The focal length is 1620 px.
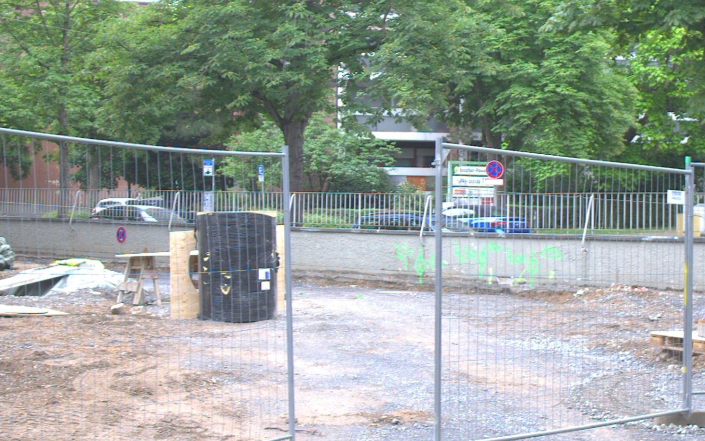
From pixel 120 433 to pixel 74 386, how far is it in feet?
9.23

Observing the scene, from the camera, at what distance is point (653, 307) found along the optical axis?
24265mm

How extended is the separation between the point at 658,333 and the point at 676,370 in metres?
4.11

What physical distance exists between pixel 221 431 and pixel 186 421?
1.07ft

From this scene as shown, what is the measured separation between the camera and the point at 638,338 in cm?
1960

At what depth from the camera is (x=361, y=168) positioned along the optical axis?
232 feet

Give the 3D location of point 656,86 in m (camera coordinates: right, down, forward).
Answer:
(12.84, -5.59, 68.32)

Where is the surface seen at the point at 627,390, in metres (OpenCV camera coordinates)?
(2.52, 1.55, 14.80)

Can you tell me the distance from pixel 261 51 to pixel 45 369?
26021 millimetres

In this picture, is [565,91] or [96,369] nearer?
[96,369]

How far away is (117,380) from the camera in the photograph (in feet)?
48.1

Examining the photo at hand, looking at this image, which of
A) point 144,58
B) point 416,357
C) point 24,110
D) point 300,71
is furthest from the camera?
point 24,110

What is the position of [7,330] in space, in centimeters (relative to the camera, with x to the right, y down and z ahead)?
(-432, 137, 2034)

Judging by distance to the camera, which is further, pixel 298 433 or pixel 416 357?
pixel 416 357

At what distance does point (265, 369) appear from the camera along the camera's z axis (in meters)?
16.6

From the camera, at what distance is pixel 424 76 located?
3673 centimetres

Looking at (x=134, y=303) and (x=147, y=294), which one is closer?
(x=134, y=303)

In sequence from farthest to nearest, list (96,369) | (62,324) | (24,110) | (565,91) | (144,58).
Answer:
1. (565,91)
2. (24,110)
3. (144,58)
4. (62,324)
5. (96,369)

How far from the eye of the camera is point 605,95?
55137mm

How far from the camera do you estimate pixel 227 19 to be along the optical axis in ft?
123

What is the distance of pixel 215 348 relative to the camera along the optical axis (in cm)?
1833

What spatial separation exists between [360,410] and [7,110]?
33810 mm

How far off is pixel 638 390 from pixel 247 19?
24.1 meters
